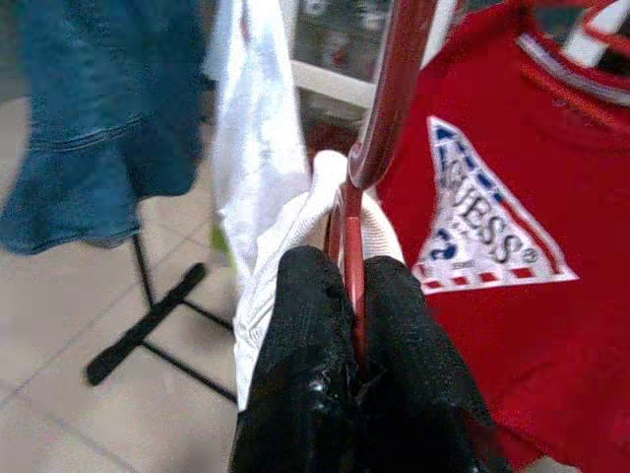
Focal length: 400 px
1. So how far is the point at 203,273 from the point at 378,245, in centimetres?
about 107 centimetres
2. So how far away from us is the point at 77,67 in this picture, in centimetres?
about 38 centimetres
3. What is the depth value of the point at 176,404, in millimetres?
about 832 millimetres
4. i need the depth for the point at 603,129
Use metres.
about 0.31 metres
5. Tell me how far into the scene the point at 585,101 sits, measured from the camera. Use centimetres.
about 32 centimetres
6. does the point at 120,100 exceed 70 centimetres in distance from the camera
no
